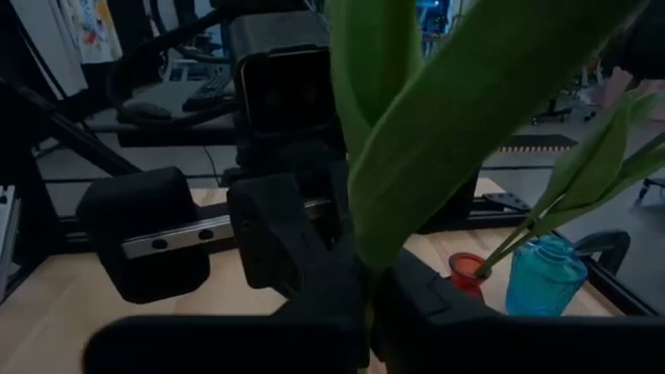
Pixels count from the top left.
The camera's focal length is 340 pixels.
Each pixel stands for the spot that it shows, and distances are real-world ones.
Operator: how far between the spot at pixel column 285, row 274 and the spot at pixel column 121, row 36
Roughly is fine.
Robot: The vector from the spot at pixel column 285, row 274 to the spot at pixel column 121, row 36 has a length of 4.4 m.
Operator: What's the length of the vector from the spot at pixel column 402, row 255 to the spot at pixel column 55, row 45? Roughly is fine.
Robot: The distance separating the spot at pixel column 402, row 255 and the spot at pixel column 55, row 45 is roughly 4.0 m.
Operator: Next: the spot at pixel column 548, row 161 or the spot at pixel column 121, row 36, which is closer to the camera?
Robot: The spot at pixel column 548, row 161 and the spot at pixel column 121, row 36 differ in depth, and the closer of them is the spot at pixel column 548, row 161.
Operator: What's the distance from my viewpoint to the spot at pixel column 547, row 164? Roughly is fine.
Robot: In camera coordinates, the spot at pixel column 547, row 164 has a depth of 2.9 m.
Operator: Estimate the distance from the camera to the spot at pixel column 55, row 45. Roughly is fine.
Robot: The spot at pixel column 55, row 45 has a depth from the camera of 2.9 m.
Operator: Let me check the distance from the spot at pixel column 101, row 187 to the spot at pixel column 547, row 164. Roughly is fine.
Robot: The real-world distance between the spot at pixel column 101, row 187 and the spot at pixel column 547, row 164 is approximately 3.4 m.
Operator: the spot at pixel column 402, row 255 further from lens than the spot at pixel column 101, row 187
Robot: no
